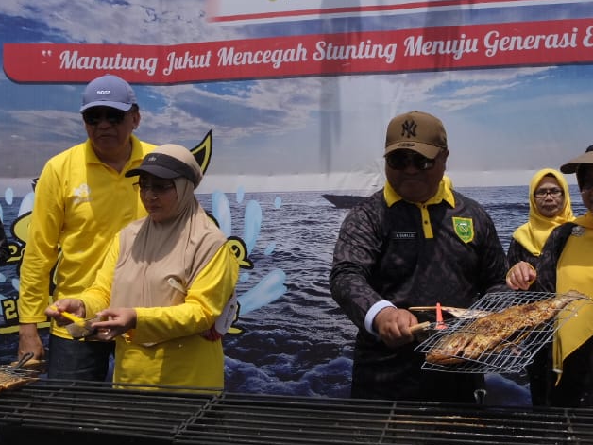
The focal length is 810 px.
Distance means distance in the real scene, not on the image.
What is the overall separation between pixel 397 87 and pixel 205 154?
4.17 ft

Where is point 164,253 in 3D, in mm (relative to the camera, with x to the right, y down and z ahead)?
(-453, 105, 2793)

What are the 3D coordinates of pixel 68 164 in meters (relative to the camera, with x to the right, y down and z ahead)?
(-0.94, -0.24, 3.33)

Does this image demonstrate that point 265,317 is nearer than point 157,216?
No

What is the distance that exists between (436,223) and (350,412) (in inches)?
35.4

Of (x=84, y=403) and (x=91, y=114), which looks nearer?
(x=84, y=403)

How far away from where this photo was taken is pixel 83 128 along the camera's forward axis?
518 cm

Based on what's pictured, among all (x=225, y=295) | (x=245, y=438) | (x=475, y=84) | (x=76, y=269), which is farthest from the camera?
(x=475, y=84)

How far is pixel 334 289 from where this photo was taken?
274cm

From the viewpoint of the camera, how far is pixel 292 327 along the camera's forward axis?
4.87 m

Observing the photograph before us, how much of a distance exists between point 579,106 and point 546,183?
1.55ft

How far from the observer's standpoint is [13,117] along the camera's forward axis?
5.18m

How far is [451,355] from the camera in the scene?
211cm

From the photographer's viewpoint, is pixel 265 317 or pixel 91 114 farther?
pixel 265 317

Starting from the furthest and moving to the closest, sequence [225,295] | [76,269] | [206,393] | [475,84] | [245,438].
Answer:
[475,84] → [76,269] → [225,295] → [206,393] → [245,438]

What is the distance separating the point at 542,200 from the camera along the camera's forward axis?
4.42 meters

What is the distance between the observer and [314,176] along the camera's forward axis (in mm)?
4878

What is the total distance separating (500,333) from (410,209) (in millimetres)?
699

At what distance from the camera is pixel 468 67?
4575 millimetres

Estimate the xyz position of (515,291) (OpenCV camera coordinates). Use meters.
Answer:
(0.74, 0.23, 2.74)

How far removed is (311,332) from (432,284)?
7.12ft

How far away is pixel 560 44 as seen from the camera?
442 centimetres

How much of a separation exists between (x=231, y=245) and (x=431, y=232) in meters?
2.35
